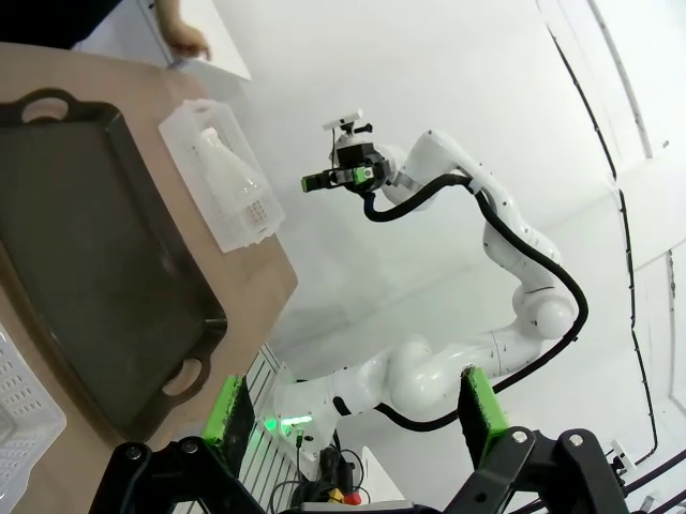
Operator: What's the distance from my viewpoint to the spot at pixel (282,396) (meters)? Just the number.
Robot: 0.918
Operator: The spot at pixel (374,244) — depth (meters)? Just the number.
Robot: 1.600
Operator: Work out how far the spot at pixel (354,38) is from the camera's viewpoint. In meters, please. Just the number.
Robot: 1.259
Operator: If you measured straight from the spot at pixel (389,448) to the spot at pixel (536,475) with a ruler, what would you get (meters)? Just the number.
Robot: 1.971
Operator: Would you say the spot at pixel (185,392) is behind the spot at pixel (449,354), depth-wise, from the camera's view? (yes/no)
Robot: No
